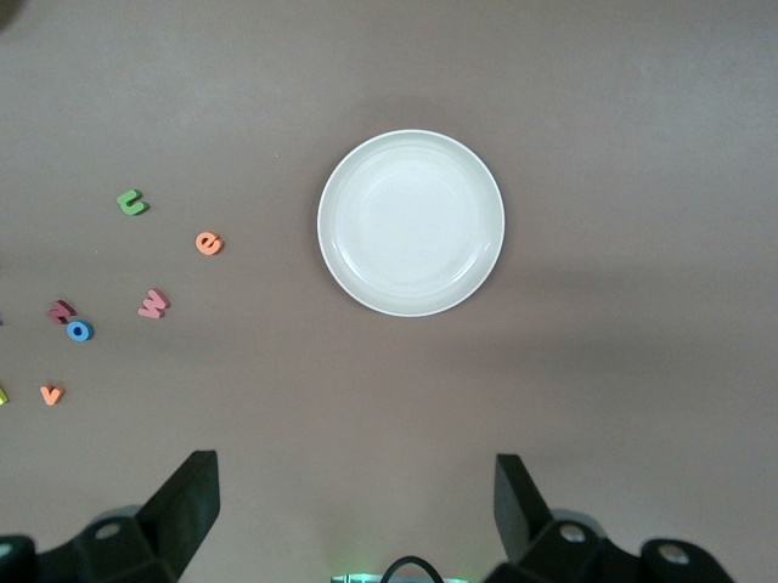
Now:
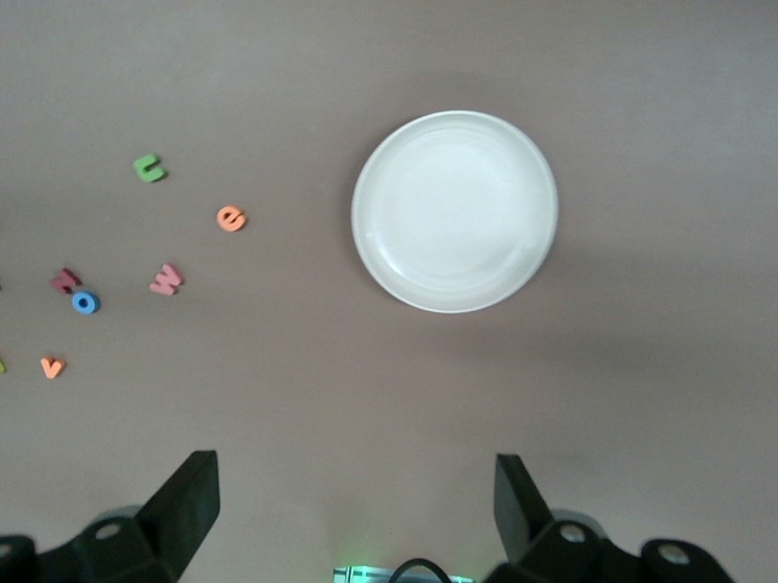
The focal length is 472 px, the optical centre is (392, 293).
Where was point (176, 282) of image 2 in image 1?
[162, 305]
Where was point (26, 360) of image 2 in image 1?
[26, 389]
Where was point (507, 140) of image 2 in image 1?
[453, 152]
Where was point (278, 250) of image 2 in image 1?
[254, 269]
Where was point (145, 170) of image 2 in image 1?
[128, 205]
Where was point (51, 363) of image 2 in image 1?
[50, 391]
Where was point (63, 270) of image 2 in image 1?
[58, 302]
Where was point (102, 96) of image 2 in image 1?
[87, 141]
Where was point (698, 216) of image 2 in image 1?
[641, 210]
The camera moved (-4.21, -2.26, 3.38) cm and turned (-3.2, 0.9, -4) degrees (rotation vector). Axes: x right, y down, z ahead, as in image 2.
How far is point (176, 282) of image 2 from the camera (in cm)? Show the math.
Match in image 1: (162, 305)
Lens distortion: small
Corrected for the turn = (162, 305) rotated by (3.2, -0.9, 4) degrees = (153, 262)
Shift in x = 153 - 176 = -23 px
Pixels from centre = 153 - 392 = -239 px
Depth = (focal length * move right - pixels from centre * move ahead) / shift = (472 * (-4.21) - (-239) * 3.38) / (-23) = (-1987.12 - (-807.82)) / (-23) = -1179.3 / (-23) = 51.3 cm
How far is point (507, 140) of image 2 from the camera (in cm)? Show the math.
Match in image 1: (453, 152)
Lens distortion: small
Corrected for the turn = (453, 152) rotated by (3.2, -0.9, 4) degrees = (457, 128)
Shift in x = 457 - 507 = -50 px
Pixels from centre = 457 - 392 = 65 px
Depth = (focal length * move right - pixels from centre * move ahead) / shift = (472 * (-4.21) - 65 * 3.38) / (-50) = (-1987.12 - 219.7) / (-50) = -2206.82 / (-50) = 44.1 cm
